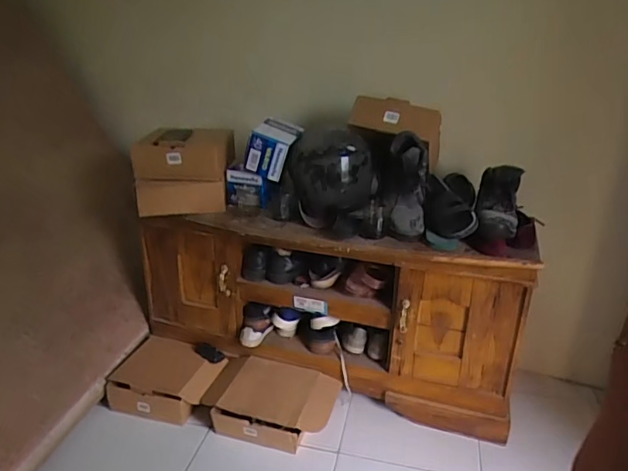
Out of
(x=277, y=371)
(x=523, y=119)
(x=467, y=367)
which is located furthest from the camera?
(x=277, y=371)

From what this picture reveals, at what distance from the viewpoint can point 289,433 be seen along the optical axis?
137.0 centimetres

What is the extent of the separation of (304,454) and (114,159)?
1070 millimetres

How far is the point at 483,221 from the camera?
3.992 ft

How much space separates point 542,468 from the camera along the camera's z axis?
131.6 centimetres

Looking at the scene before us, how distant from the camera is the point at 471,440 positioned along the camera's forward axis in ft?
4.63

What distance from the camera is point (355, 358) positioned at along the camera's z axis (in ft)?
4.95

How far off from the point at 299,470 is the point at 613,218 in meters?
1.07

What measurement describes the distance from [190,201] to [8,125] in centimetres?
51.7

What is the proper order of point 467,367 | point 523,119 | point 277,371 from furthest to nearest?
point 277,371
point 467,367
point 523,119

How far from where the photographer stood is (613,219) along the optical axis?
4.131 ft

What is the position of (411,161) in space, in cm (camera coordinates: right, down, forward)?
(25.2, -19.1, 128.0)

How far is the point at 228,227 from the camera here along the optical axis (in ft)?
4.50

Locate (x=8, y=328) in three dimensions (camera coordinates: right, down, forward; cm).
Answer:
(-81.7, 25.0, 132.8)

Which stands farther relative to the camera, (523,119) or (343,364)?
(343,364)

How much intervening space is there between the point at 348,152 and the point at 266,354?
68.8cm

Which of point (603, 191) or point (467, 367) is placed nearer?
point (603, 191)

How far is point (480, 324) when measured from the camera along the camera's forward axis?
1322 mm

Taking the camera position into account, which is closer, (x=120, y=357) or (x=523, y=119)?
(x=523, y=119)

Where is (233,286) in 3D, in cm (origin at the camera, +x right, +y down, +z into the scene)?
(-24.1, 15.2, 148.6)

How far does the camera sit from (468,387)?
1402 millimetres

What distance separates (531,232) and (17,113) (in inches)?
54.31

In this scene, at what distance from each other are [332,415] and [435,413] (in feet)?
0.99
